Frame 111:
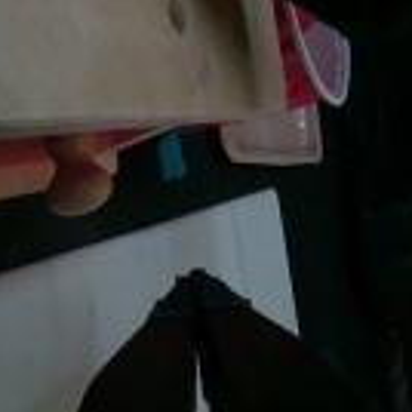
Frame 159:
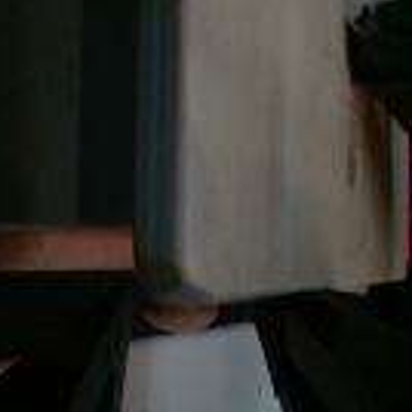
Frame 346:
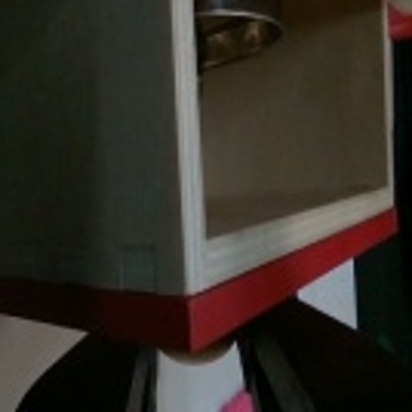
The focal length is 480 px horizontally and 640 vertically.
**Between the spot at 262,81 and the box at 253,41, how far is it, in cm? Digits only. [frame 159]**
0.6

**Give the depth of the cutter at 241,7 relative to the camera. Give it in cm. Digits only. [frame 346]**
12.1

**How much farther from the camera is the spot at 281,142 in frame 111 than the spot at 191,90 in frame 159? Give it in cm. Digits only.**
31.1

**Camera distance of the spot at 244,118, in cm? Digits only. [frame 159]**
8.1

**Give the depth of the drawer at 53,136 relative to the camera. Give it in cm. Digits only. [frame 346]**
7.6

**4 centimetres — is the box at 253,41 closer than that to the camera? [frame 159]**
no

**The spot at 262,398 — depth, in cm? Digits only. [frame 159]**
25.9

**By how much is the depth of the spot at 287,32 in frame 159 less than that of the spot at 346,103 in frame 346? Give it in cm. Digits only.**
4.0

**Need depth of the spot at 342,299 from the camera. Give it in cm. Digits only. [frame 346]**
31.1

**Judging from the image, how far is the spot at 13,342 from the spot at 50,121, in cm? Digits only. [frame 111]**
10.3

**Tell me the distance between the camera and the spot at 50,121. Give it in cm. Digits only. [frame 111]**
8.6

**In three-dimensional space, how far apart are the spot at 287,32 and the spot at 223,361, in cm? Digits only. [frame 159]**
15.4

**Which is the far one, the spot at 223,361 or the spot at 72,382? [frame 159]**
spot at 223,361

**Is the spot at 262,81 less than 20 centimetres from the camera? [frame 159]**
yes

